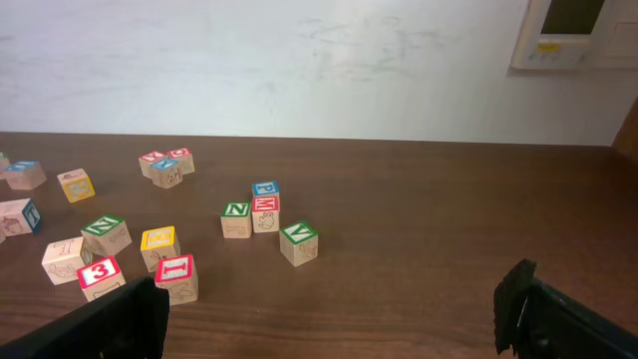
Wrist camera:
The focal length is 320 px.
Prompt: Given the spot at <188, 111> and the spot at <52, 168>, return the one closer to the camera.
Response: The spot at <52, 168>.

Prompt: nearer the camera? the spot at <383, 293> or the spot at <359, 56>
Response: The spot at <383, 293>.

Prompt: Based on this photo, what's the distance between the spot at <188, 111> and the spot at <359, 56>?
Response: 12.9in.

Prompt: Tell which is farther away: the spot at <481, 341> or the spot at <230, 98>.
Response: The spot at <230, 98>.

